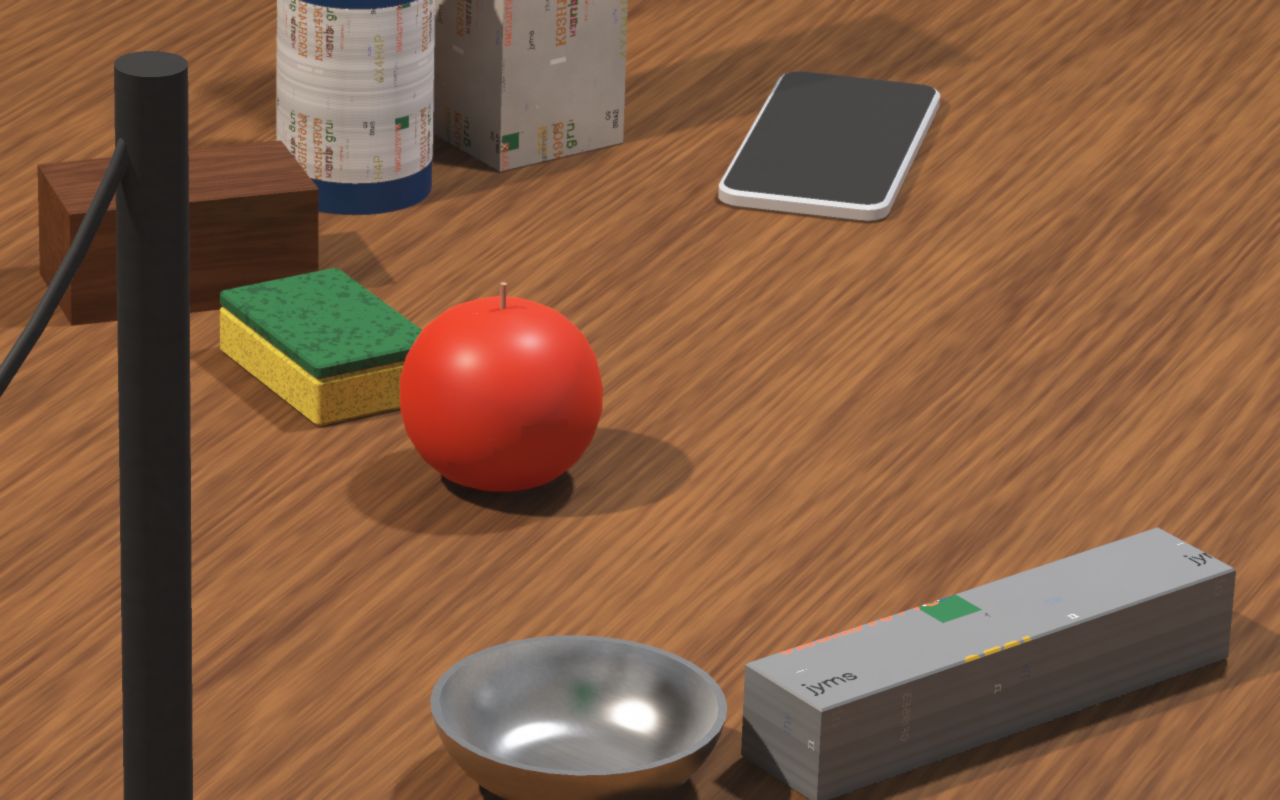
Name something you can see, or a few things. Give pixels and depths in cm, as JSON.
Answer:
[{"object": "bowl", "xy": [578, 718], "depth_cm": 170.3}, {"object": "box", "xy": [985, 663], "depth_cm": 169.4}]

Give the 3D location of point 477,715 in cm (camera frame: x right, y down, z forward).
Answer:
(-5.6, 10.9, 168.8)

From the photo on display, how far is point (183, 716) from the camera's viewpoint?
4.793 feet

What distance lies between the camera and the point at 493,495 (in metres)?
1.88

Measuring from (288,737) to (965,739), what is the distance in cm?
23.5

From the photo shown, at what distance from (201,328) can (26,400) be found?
0.324 feet

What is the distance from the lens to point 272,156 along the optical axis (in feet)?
6.75

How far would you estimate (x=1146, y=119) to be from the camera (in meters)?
2.27

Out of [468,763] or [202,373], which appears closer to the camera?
[468,763]

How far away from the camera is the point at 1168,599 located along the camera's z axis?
174.2 cm

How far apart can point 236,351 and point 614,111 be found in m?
0.30

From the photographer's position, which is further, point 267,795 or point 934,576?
point 934,576

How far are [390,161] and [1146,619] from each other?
515mm

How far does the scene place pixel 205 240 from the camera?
2018 mm

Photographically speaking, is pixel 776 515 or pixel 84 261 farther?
pixel 84 261

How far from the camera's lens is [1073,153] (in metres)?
2.23

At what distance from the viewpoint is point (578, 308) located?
80.57 inches

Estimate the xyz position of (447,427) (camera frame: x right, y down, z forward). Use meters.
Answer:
(-0.073, 0.010, 1.847)
